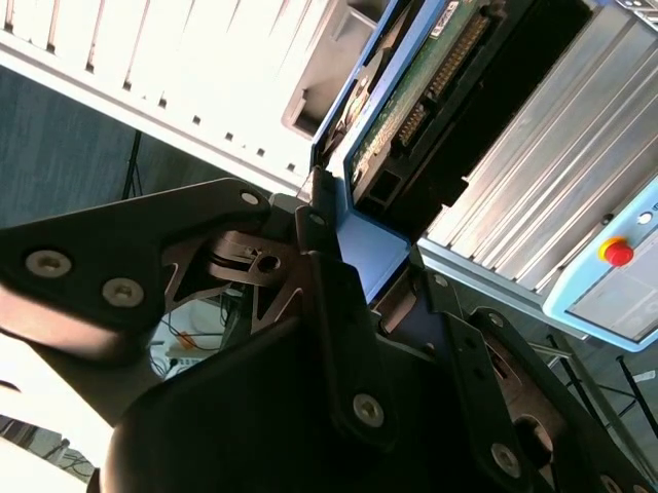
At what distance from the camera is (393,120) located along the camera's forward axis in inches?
5.19

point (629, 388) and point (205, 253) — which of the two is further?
point (629, 388)

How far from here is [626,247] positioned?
1.603ft

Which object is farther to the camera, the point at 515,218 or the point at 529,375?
the point at 515,218

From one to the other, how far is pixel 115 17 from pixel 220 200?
0.417 m

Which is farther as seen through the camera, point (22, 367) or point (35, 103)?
point (35, 103)

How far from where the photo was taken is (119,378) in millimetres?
68

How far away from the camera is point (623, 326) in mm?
591

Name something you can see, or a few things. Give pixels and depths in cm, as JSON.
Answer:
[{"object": "disk", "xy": [411, 98], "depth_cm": 12.3}]

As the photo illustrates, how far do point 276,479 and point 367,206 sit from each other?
0.088 m

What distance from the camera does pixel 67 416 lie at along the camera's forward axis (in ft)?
0.224

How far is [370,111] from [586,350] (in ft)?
6.675

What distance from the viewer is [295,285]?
0.097 metres

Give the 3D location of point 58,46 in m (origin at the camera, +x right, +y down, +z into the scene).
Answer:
(-0.281, -0.206, 0.419)

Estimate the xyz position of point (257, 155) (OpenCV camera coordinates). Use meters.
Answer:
(-0.084, -0.105, 0.484)

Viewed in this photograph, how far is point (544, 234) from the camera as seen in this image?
54.4 centimetres

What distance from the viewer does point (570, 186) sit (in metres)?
0.508

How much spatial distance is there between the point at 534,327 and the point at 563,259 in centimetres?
129.3
